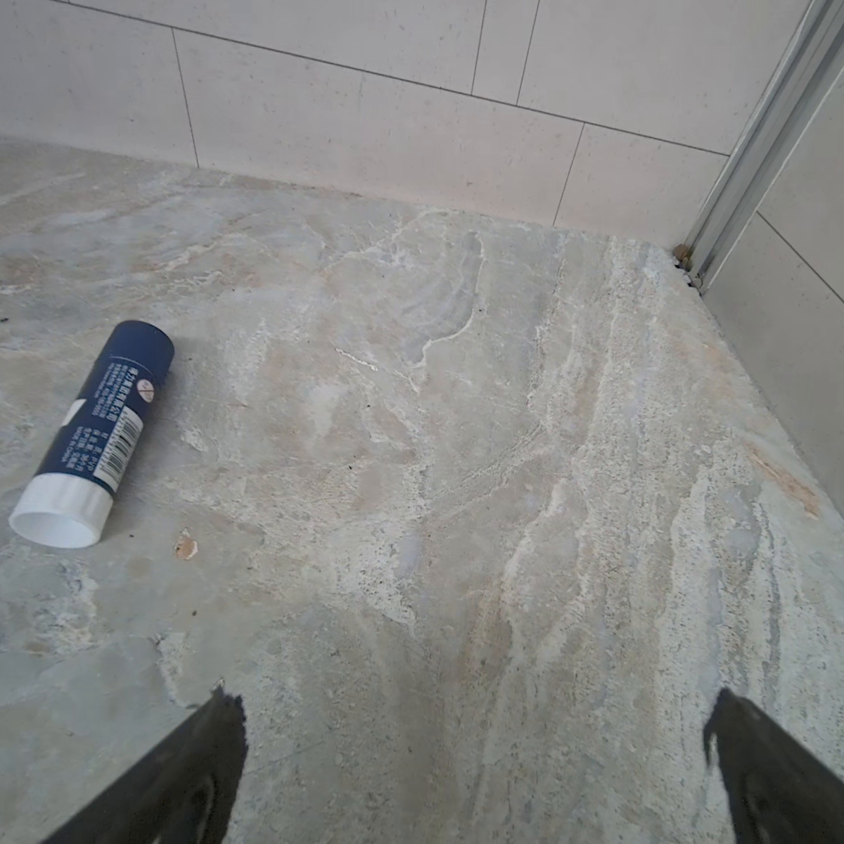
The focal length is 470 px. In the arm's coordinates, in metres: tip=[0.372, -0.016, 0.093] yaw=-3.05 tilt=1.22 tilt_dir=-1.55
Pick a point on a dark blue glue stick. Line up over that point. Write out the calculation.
Dark blue glue stick: pixel (93, 431)
Where the gripper would land: (421, 804)
Error right in the picture ≈ -0.137 m
Error up in the picture ≈ 0.105 m
Picture right, in the arm's axes = (cos(yaw), sin(yaw)) = (cos(-3.05), sin(-3.05)) = (-0.996, -0.091)
Picture up, in the arm's axes = (-sin(yaw), cos(yaw)) = (0.091, -0.996)
Move = error right * picture right + error up * picture up = -0.137 * (-0.996, -0.091) + 0.105 * (0.091, -0.996) = (0.146, -0.092) m
Target = tip + move = (0.372, -0.016) + (0.146, -0.092) = (0.518, -0.108) m
Length of the move = sqrt(0.146^2 + (-0.092)^2) = 0.173 m
Lined up before moving (within 0.02 m)? 0.173 >= 0.02, so no
